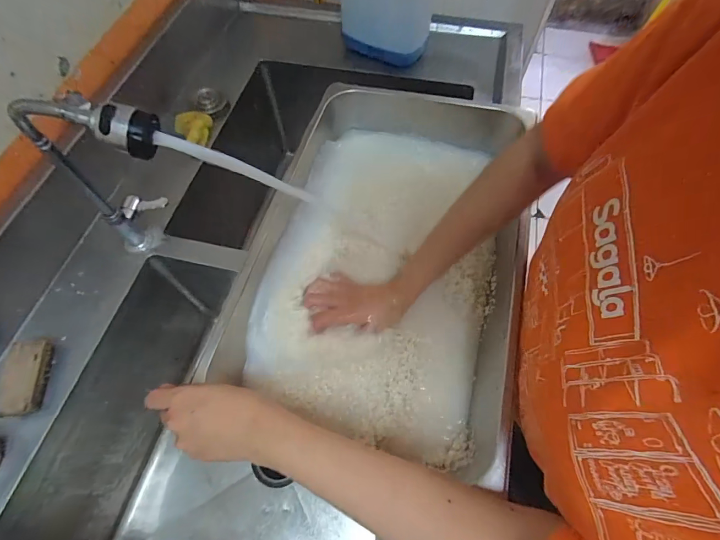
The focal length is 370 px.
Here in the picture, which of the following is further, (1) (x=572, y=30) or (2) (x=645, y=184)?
(1) (x=572, y=30)

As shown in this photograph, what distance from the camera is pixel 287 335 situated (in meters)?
0.45

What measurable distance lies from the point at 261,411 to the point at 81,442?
430mm

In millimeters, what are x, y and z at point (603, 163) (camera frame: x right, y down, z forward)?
(166, -72, 252)

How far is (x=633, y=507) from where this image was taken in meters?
0.19

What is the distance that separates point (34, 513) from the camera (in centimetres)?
51.3

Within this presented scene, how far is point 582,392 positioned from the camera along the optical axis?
8.97 inches

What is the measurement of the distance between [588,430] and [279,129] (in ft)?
3.19

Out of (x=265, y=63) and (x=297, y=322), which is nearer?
(x=297, y=322)

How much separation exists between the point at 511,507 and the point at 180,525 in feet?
2.30

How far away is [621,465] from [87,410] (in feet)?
2.20

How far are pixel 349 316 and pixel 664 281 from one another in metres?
0.33

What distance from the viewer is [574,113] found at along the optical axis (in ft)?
1.07

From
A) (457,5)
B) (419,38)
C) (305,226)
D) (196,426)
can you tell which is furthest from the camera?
(419,38)

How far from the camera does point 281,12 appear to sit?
923mm

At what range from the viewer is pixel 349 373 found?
46.2 centimetres

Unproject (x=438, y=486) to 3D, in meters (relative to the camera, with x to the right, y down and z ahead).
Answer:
(0.063, 0.172, 0.293)

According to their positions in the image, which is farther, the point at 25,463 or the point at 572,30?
the point at 572,30

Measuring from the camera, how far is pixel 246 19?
3.100ft

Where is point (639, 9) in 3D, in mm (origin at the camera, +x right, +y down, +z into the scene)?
(1557, -1452, 2053)

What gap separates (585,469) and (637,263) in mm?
125

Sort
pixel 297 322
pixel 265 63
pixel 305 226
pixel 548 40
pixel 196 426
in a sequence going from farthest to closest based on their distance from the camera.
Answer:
pixel 548 40
pixel 265 63
pixel 305 226
pixel 297 322
pixel 196 426

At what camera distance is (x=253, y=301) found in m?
0.47
